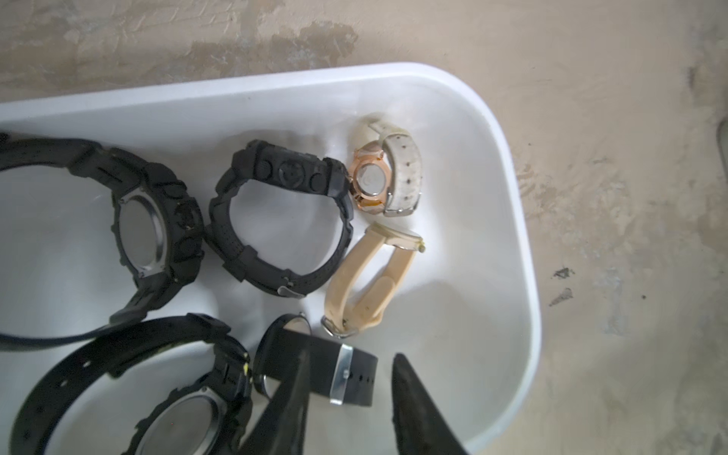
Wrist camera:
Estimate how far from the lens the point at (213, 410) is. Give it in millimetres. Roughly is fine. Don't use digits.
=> one hundred twenty-three millimetres
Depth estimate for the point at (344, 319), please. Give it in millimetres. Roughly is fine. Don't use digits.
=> one hundred fifty millimetres
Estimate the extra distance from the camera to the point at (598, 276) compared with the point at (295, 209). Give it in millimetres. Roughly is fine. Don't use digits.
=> fifty-four millimetres
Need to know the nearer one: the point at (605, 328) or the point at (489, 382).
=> the point at (489, 382)
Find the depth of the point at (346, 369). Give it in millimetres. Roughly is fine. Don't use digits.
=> one hundred twenty-two millimetres
